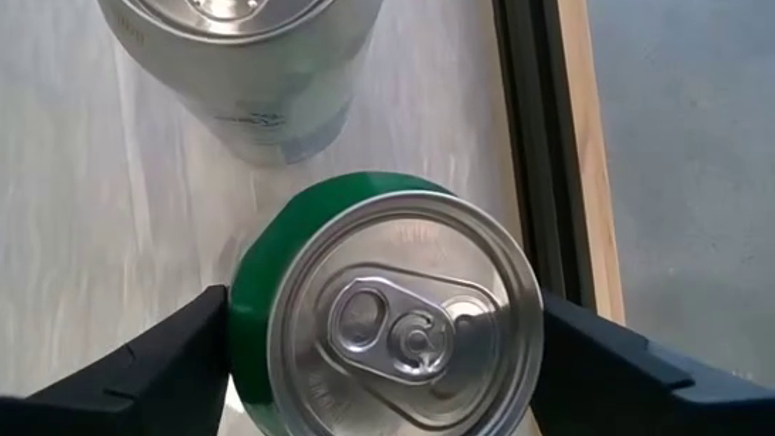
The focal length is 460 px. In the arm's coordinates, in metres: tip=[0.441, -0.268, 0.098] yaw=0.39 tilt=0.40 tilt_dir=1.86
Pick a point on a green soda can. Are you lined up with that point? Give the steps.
Green soda can: at (392, 341)
Where the gripper would land: (372, 305)
Error right in the image ≈ -0.001 m
Error up in the image ≈ -0.003 m
Image right, in the arm's axes = (cos(yaw), sin(yaw)) = (cos(0.39), sin(0.39)) = (0.925, 0.380)
Image up, in the arm's axes = (-sin(yaw), cos(yaw)) = (-0.380, 0.925)
Move = error right · image right + error up · image up = -0.001 · (0.925, 0.380) + (-0.003) · (-0.380, 0.925) = (0.000, -0.003) m
Goal = tip + move = (0.441, -0.268) + (0.000, -0.003) = (0.441, -0.271) m
Length of the move = √(0.000² + (-0.003)²) = 0.003 m
Lined up (within 0.02 m)? 0.003 < 0.02, so yes
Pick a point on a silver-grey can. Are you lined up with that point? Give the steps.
Silver-grey can: at (244, 41)
Where the gripper would land: (372, 305)
Error right in the image ≈ -0.029 m
Error up in the image ≈ 0.055 m
Image right, in the arm's axes = (cos(yaw), sin(yaw)) = (cos(0.39), sin(0.39)) = (0.925, 0.380)
Image up, in the arm's axes = (-sin(yaw), cos(yaw)) = (-0.380, 0.925)
Move = error right · image right + error up · image up = -0.029 · (0.925, 0.380) + 0.055 · (-0.380, 0.925) = (-0.048, 0.040) m
Goal = tip + move = (0.441, -0.268) + (-0.048, 0.040) = (0.393, -0.228) m
Length of the move = √((-0.048)² + 0.040²) = 0.062 m
Lined up (within 0.02 m)? 0.062 ≥ 0.02, so no
